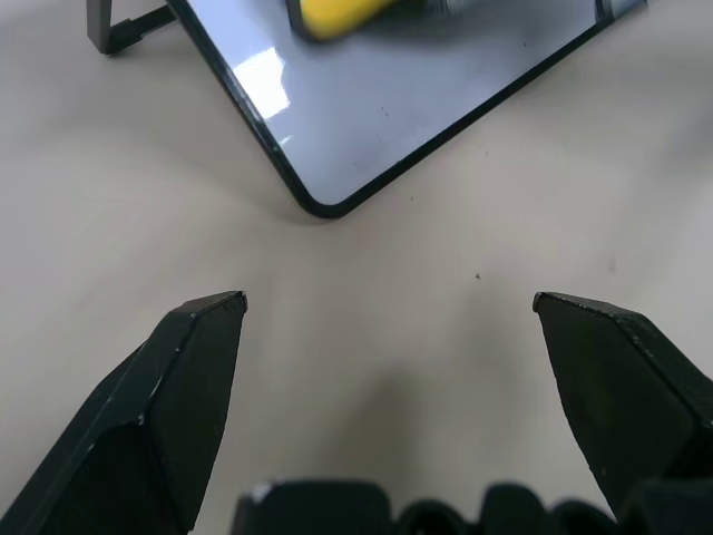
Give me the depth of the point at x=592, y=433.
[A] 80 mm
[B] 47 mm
A
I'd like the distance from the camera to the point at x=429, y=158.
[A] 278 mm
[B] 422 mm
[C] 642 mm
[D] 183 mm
D
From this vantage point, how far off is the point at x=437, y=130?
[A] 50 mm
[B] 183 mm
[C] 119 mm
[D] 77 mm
B
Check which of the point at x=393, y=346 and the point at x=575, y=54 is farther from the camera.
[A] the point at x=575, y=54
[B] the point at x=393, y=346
A
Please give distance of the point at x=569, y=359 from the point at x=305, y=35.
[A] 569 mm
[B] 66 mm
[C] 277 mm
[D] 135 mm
D
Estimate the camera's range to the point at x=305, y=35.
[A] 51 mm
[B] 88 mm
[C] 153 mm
C
